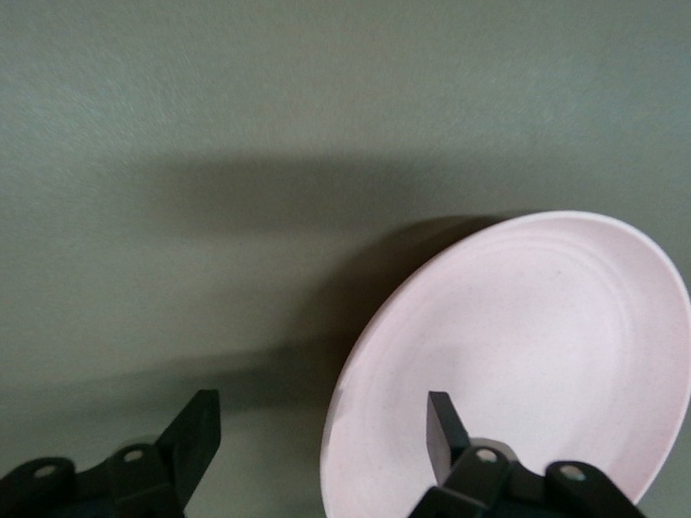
**Question:** How far away along the pointing direction is the pink plate at (x=551, y=321) from the gripper fingertips in cm? Just the number.
**Answer:** 4.0

**Question:** How far apart sideways are the gripper tips and the pink plate at (x=551, y=321), and in what direction in cm? Just the number. Positive means right.
**Answer:** 10.8

**Question:** Need the vertical delta between the gripper's pointing axis and the pink plate at (x=551, y=321) in tool coordinates. I need it in cm. Just the number. Use signs: + is up.
**Answer:** 3.1

